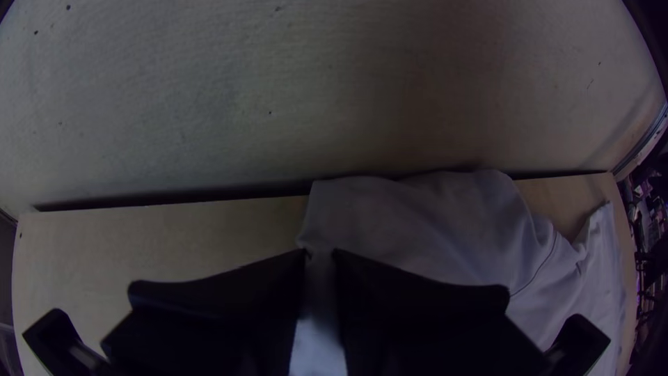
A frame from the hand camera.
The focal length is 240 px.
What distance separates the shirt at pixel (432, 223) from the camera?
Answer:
14.9 centimeters
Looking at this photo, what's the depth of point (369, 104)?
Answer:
11.8 centimeters
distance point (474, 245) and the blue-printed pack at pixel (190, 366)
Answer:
I don't see the blue-printed pack anywhere in the frame.
